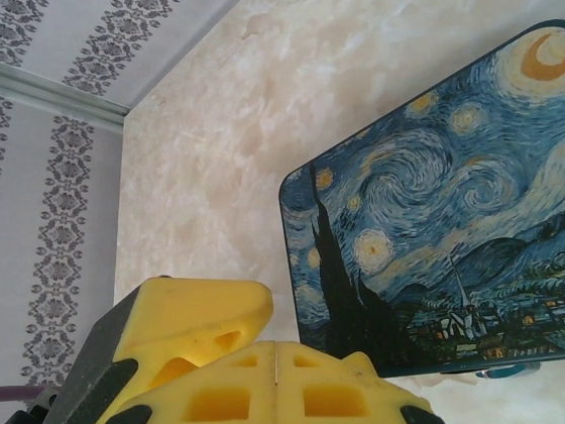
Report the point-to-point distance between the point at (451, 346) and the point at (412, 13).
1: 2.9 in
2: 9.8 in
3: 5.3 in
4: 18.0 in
2
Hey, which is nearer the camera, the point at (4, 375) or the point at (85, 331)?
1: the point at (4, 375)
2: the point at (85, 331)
1
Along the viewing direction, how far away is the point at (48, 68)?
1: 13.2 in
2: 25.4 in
2
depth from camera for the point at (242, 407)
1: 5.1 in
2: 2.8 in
2
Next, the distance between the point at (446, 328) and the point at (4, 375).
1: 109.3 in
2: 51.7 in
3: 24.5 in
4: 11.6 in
3
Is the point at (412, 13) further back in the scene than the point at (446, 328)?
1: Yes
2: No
1
